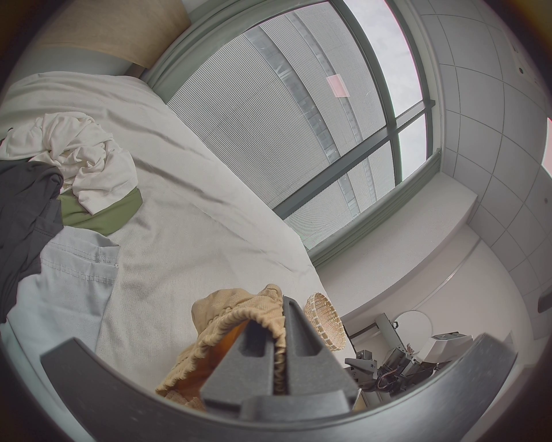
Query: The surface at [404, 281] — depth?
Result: 160.1 centimeters
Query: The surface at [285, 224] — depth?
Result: 148.7 centimeters
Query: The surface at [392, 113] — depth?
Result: 112.7 centimeters
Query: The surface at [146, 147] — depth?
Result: 34.1 centimeters
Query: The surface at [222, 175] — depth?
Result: 79.2 centimeters
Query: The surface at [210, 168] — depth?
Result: 70.1 centimeters
